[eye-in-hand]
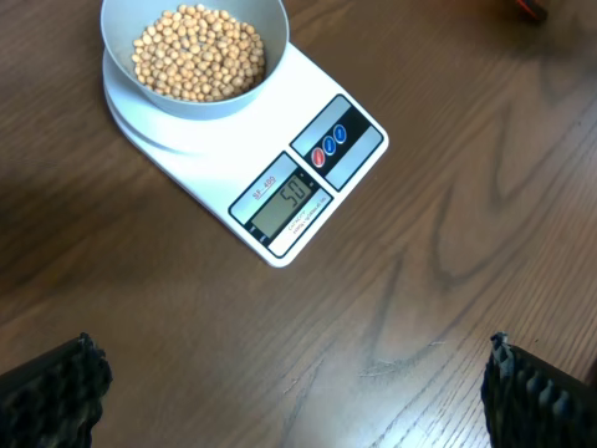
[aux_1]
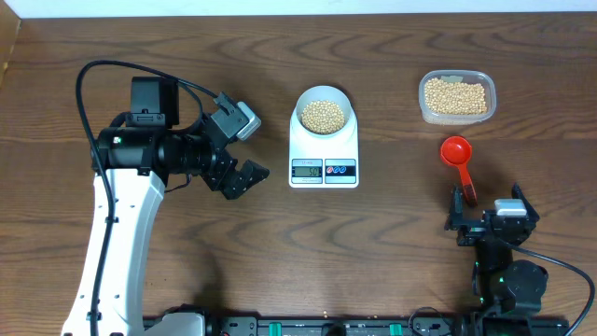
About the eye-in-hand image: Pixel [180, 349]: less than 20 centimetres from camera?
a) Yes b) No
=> b
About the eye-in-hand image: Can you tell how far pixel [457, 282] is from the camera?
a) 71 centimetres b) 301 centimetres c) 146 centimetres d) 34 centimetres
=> d
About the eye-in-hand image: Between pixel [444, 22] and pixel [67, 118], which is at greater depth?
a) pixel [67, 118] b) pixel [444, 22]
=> b
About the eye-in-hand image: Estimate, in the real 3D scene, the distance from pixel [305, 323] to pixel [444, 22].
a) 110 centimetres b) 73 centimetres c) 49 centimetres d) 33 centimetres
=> d
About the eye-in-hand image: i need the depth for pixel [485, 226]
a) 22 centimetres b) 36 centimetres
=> b
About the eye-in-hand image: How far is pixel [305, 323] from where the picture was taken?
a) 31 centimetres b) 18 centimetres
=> a
